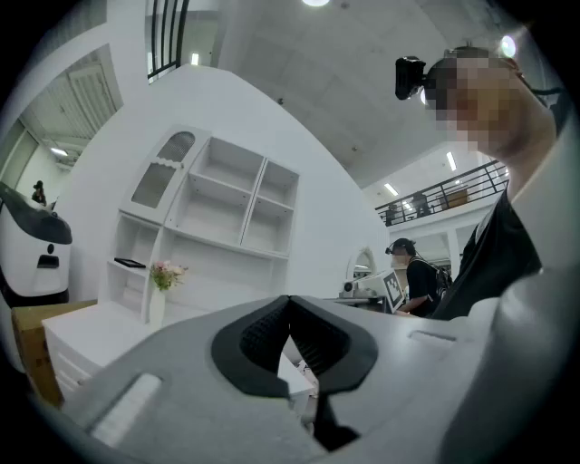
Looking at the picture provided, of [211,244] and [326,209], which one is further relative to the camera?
[326,209]

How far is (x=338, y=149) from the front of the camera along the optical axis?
4647 mm

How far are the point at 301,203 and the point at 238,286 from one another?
0.87m

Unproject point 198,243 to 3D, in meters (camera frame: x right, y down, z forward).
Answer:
(-0.590, 0.088, 0.806)

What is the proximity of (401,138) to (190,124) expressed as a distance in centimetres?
572.4

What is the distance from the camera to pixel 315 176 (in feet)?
4.75

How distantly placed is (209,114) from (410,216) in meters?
5.12

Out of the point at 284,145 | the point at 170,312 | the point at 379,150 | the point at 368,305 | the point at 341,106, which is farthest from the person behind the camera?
the point at 379,150

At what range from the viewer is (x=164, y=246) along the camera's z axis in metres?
0.59

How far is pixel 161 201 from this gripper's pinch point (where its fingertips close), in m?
0.81

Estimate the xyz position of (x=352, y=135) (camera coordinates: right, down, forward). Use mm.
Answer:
(2239, -3303, 3965)

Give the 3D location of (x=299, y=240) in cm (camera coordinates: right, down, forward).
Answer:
(9.1, 9.0, 115.3)

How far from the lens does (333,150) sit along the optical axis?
186.50 inches

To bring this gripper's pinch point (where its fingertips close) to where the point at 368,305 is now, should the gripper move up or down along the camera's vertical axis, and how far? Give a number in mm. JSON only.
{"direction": "down", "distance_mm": 63}

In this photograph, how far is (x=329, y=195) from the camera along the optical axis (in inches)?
58.12

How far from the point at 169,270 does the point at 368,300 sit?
764 mm

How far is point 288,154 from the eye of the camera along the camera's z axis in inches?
52.62

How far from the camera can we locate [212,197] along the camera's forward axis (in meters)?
0.88

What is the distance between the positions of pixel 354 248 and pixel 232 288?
1.31m

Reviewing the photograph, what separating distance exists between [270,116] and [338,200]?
1.32 m

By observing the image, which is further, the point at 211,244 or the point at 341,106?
the point at 341,106

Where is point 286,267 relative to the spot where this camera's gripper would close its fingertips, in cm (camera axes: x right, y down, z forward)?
(-1.9, 17.2, 68.5)

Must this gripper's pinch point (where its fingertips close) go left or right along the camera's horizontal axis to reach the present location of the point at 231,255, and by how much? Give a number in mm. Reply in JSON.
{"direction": "left", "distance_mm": 398}

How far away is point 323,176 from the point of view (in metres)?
1.52

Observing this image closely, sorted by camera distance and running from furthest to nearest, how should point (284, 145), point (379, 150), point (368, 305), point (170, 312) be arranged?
point (379, 150)
point (284, 145)
point (170, 312)
point (368, 305)

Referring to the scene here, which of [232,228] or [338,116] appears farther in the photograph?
[338,116]

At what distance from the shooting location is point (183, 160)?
2.042 feet
